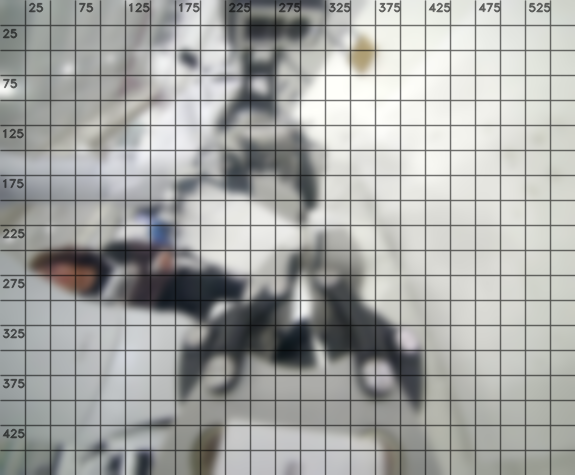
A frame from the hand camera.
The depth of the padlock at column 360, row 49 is 32 cm.
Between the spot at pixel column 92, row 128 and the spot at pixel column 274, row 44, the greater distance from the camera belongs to the spot at pixel column 92, row 128.
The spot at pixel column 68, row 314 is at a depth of 29 cm.
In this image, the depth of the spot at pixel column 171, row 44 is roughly 457 cm.
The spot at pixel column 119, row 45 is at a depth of 404 cm.
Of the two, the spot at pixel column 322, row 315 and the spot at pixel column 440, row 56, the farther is the spot at pixel column 440, row 56.
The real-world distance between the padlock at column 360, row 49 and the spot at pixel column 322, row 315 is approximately 39 cm.
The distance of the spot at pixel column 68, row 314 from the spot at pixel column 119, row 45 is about 639 cm.
